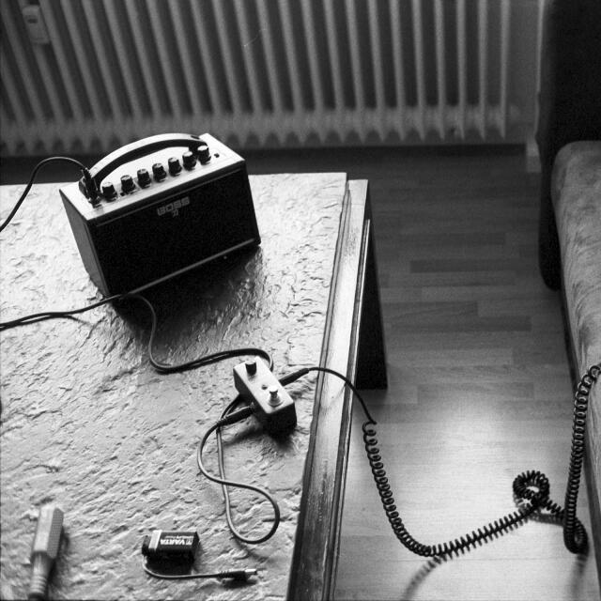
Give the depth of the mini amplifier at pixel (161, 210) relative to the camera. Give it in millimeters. 1524 mm.
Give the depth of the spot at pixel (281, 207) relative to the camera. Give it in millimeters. 1732 mm.
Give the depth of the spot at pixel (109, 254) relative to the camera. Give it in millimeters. 1505 mm.
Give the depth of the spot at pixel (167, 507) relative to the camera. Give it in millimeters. 1324 mm.
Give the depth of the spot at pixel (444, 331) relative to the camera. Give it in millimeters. 2234 mm.
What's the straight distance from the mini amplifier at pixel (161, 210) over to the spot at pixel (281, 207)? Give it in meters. 0.238 m.
